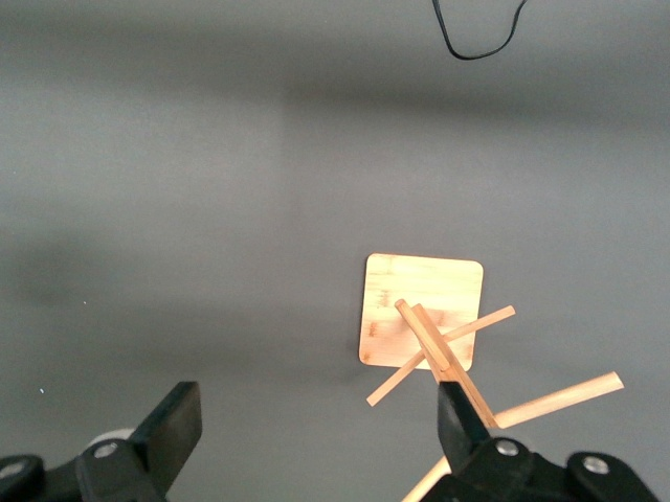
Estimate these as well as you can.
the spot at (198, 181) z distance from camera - 0.573 metres
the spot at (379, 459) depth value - 0.611 metres
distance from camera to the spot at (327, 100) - 0.556 metres
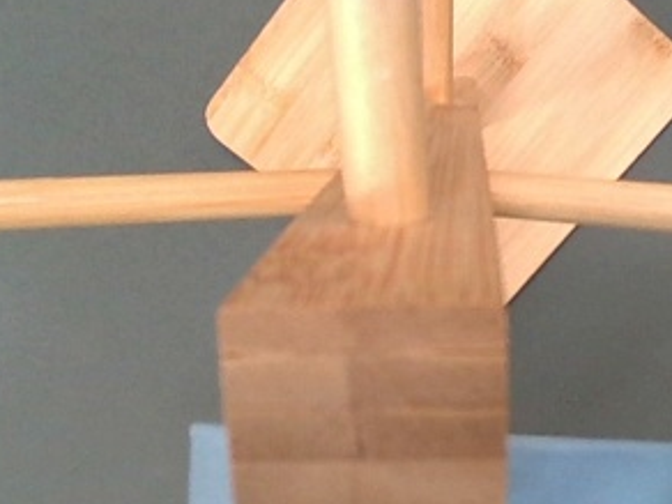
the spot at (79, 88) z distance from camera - 0.432 metres
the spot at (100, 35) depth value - 0.425 metres
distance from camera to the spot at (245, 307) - 0.077 metres
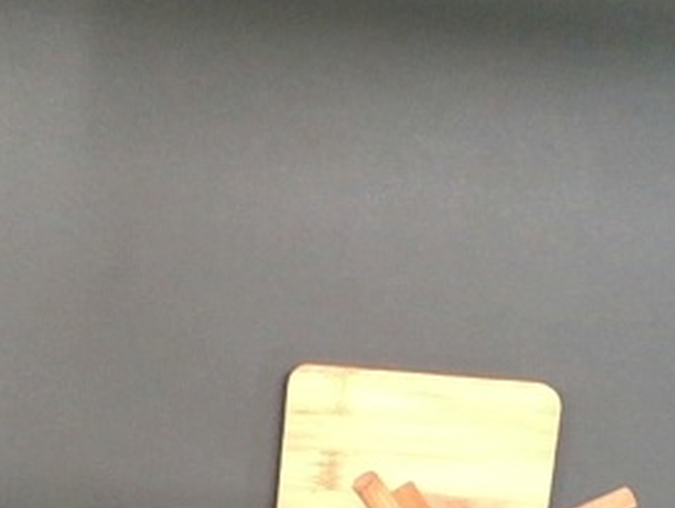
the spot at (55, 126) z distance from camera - 0.560 metres
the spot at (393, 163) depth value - 0.580 metres
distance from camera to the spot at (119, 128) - 0.564 metres
